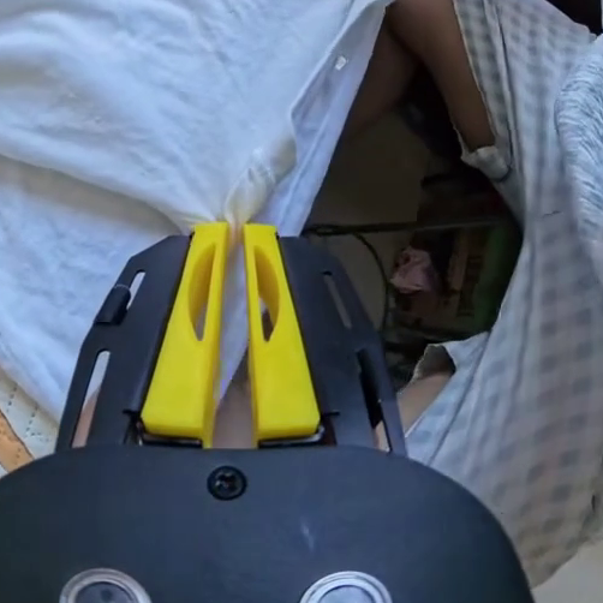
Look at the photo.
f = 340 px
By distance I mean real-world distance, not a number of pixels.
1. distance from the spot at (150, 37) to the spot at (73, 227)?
97 millimeters
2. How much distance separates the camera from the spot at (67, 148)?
101 millimeters
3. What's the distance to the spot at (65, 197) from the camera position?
108 millimeters
